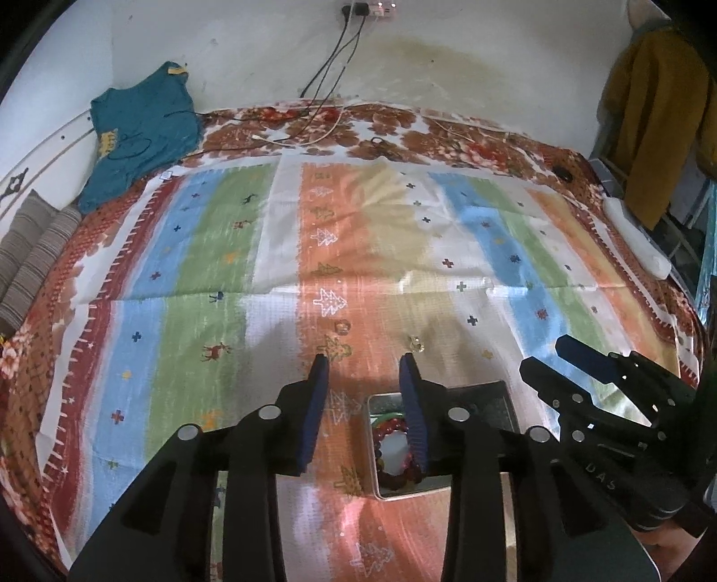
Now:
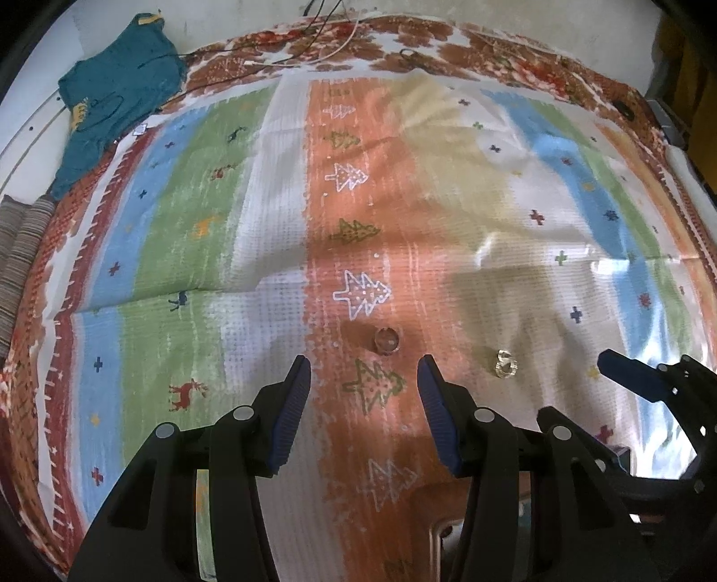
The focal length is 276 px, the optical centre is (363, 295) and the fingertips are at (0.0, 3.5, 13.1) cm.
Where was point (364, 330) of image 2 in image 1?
[330, 321]
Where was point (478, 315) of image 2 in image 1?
[399, 316]
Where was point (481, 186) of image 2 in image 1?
[410, 244]
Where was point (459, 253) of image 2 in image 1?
[388, 282]
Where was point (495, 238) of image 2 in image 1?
[412, 275]
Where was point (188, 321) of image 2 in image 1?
[222, 309]
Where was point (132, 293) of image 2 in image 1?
[174, 292]
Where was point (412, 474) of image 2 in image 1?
[358, 405]
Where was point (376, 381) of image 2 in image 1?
[336, 347]
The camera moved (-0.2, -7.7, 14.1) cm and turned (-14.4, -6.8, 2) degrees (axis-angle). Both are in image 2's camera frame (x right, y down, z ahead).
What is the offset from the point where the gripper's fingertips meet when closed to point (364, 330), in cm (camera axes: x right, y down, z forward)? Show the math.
Match in image 1: (330, 321)
Lens distortion: small
With the camera's turn undone = (330, 321) rotated by (14.4, 6.8, -2) degrees = (363, 252)
Parallax in y = 252 - 330 = -78 px
Pixels from centre = 252 - 295 = -43 px
Depth = (focal length · move down - pixels from centre · move ahead) / parallax = (276 · (-7.7) - (-43) · 14.1) / (-78) = (-2125.2 - (-606.3)) / (-78) = -1518.9 / (-78) = 19.5 cm
Right of the camera = (x - centre x) · depth / focal length = (364 - 363) · 19.5 / 276 = 0.1 cm
Down from the camera = (y - centre y) · depth / focal length = (330 - 295) · 19.5 / 276 = 2.5 cm
From the fingertips = (right, down, depth) - fingertips = (0.1, 2.5, 19.5) - (0.0, 3.5, 13.1) = (0.1, -1.0, 6.4) cm
If I closed now, would that point be between the fingertips? no
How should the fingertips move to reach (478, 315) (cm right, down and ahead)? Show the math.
Match in image 1: (399, 316)
Lens distortion: small
With the camera's turn undone = (399, 316) rotated by (14.4, 6.8, -2) degrees = (433, 244)
Parallax in y = 244 - 315 = -71 px
Pixels from centre = 244 - 295 = -51 px
Depth = (focal length · move down - pixels from centre · move ahead) / parallax = (276 · (-7.7) - (-51) · 14.1) / (-71) = (-2125.2 - (-719.1)) / (-71) = -1406.1 / (-71) = 19.8 cm
Right of the camera ≈ 8.9 cm
Down from the camera ≈ 1.6 cm
From the fingertips = (right, down, depth) - fingertips = (8.9, 1.6, 19.8) - (0.0, 3.5, 13.1) = (8.9, -1.9, 6.7) cm
If I closed now, would that point be between the fingertips? no
